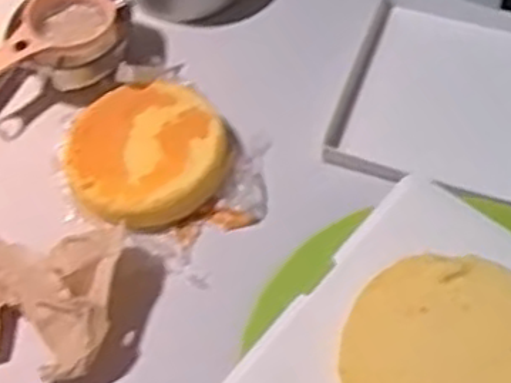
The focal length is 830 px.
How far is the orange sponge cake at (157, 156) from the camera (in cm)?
78.0
